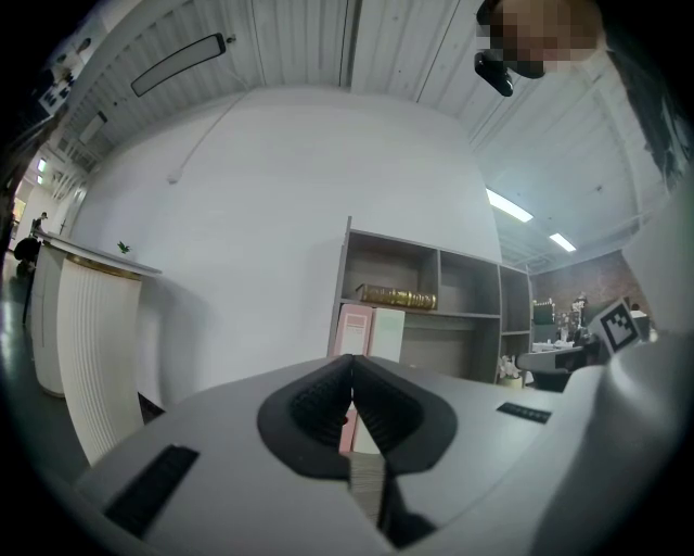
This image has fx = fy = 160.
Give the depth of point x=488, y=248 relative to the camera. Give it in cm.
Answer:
Roughly 72.3 centimeters.
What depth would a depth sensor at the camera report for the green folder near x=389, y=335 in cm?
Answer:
Roughly 30.6 centimeters.
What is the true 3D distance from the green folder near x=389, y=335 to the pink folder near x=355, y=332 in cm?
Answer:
Roughly 6.8 centimeters.
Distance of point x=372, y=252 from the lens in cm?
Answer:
Roughly 61.7 centimeters.
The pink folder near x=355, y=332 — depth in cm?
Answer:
Roughly 30.6 centimeters.
